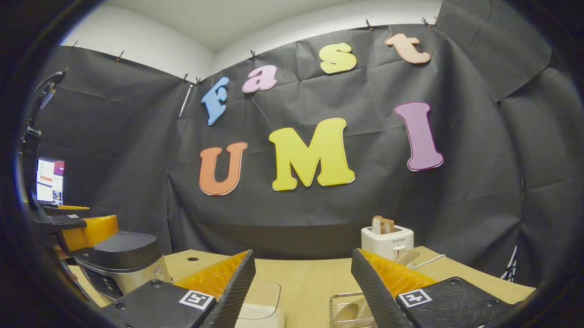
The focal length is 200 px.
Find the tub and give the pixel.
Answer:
(259, 313)

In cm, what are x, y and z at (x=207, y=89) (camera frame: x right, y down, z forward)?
(-65.0, -66.5, 132.8)

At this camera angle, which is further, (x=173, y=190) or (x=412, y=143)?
(x=173, y=190)

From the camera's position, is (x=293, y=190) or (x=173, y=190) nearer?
(x=293, y=190)

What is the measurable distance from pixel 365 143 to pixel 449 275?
0.610 metres

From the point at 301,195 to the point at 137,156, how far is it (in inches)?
42.59

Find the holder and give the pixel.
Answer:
(350, 319)

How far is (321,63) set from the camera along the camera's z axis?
0.955 m

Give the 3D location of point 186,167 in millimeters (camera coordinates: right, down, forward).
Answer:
(-659, 10, 1115)

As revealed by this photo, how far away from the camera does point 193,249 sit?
975 mm

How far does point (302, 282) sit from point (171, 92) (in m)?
1.669

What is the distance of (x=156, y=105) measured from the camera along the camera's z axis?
1154 mm

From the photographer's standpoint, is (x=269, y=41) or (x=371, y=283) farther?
(x=269, y=41)

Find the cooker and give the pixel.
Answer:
(124, 262)

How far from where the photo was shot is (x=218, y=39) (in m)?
2.127

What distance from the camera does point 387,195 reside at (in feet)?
2.143

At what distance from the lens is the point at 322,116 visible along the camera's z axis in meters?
0.856

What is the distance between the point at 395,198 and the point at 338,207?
0.718 ft

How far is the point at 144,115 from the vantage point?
1060mm

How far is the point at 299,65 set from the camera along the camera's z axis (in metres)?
1.019
